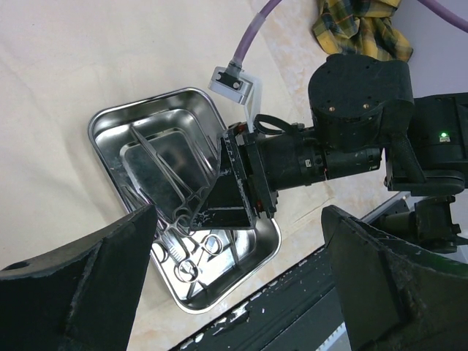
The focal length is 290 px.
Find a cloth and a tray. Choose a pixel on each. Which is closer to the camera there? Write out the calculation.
Cloth: pixel (349, 25), depth ≈ 63.0 cm
Tray: pixel (155, 142), depth ≈ 36.4 cm
Compare the depths: 36.4 < 63.0
Closer: tray
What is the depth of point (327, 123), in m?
0.21
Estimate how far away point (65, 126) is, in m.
0.31
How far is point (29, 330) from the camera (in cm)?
6.4
